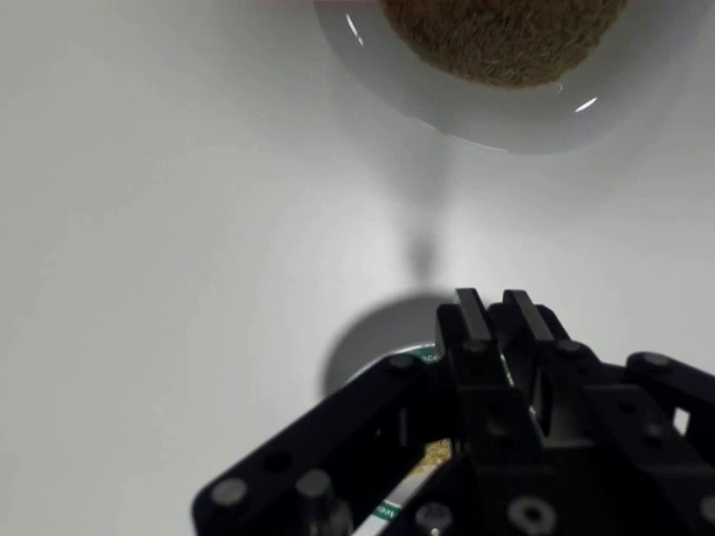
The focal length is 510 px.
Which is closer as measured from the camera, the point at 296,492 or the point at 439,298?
the point at 296,492

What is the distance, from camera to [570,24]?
0.937 feet

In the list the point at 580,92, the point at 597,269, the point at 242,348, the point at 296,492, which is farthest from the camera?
the point at 242,348

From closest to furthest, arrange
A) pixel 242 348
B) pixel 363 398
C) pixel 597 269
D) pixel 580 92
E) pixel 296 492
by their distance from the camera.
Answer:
pixel 296 492 < pixel 363 398 < pixel 580 92 < pixel 597 269 < pixel 242 348

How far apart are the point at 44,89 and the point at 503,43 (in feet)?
0.920

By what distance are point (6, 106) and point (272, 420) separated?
11.10 inches

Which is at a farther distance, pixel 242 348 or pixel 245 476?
pixel 242 348

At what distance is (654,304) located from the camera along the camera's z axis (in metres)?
0.368

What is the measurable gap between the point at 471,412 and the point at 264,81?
0.279 metres

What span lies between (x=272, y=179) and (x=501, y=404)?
0.276 m

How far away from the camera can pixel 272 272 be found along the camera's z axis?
1.212 feet

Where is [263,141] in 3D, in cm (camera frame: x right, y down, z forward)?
(-6.0, -8.2, 33.5)

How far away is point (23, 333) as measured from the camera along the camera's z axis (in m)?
0.395

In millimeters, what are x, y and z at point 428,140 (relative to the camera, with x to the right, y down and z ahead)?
(47, -83, 330)

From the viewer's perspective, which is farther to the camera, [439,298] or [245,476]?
[439,298]

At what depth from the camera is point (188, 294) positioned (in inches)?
14.90

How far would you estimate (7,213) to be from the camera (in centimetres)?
36.0

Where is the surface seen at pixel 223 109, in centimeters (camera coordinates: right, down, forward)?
(-8.4, -10.1, 32.9)

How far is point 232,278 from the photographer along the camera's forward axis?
0.373m

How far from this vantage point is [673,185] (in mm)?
334

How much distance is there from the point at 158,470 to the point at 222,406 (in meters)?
0.087

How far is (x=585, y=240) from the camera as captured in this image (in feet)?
1.153

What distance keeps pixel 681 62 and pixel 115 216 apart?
0.381 metres
